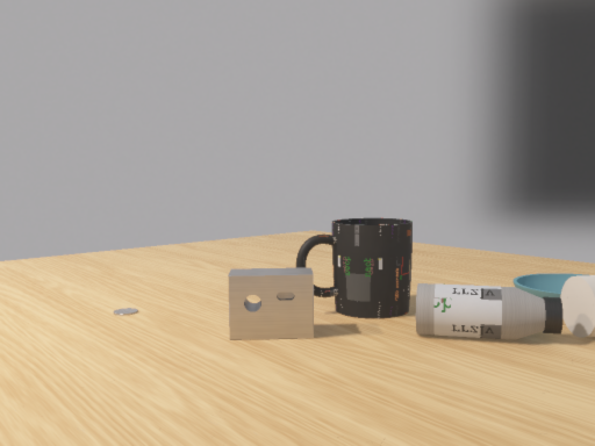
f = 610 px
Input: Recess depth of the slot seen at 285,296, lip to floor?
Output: 0.7cm
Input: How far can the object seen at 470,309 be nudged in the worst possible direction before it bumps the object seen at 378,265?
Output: 3.8cm
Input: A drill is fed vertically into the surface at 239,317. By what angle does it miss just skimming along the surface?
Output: 0 degrees
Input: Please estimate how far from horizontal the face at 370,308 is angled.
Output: 86 degrees
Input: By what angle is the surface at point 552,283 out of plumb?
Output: 35 degrees
